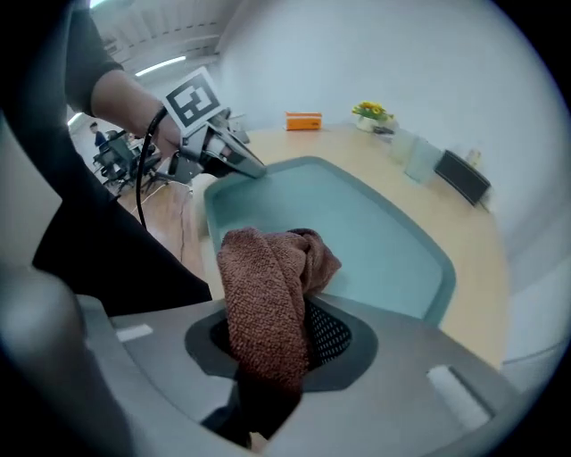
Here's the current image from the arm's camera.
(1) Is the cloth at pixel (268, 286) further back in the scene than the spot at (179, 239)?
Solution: no
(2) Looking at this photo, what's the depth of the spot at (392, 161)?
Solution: 32.2 cm
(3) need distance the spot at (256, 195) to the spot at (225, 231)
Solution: 8.0 cm
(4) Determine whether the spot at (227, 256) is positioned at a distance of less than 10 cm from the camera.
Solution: yes
